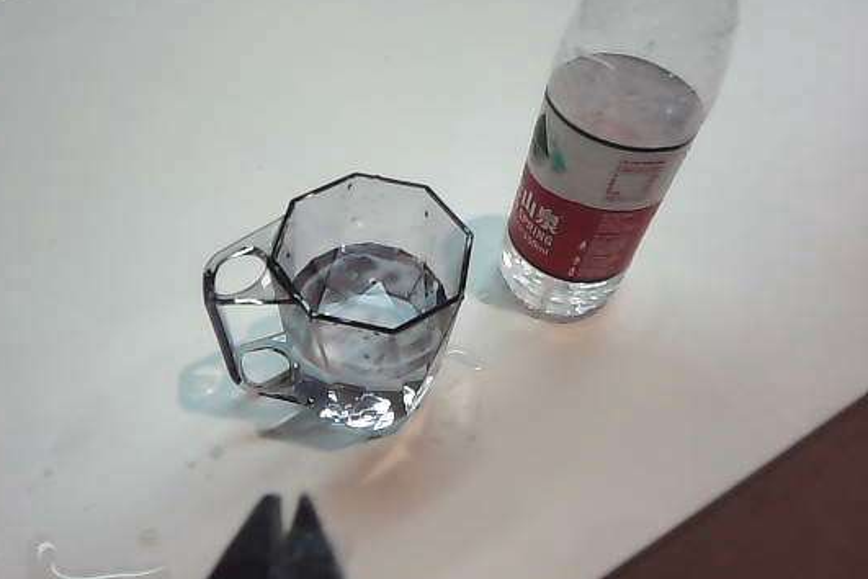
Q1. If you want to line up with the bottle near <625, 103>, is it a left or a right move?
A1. right

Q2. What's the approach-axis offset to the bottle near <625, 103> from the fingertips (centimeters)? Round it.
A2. 22 centimetres

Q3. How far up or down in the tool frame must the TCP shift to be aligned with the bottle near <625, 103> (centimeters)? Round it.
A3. 2 centimetres down

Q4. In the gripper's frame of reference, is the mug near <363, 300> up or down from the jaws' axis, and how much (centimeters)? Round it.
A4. 13 centimetres down

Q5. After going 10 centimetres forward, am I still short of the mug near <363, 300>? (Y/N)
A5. Y

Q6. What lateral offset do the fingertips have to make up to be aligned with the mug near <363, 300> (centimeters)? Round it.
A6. 1 centimetre to the right

